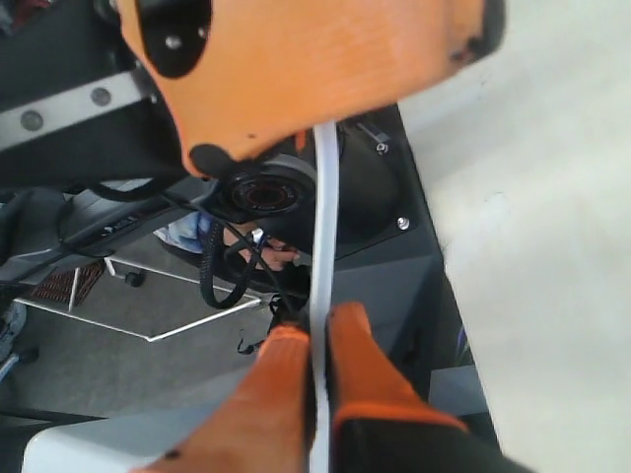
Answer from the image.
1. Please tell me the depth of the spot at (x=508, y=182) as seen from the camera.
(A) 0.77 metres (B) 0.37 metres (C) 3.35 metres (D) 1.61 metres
B
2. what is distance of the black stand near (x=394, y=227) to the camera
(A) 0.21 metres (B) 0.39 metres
B
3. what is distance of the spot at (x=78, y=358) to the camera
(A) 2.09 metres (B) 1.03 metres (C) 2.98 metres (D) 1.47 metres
C
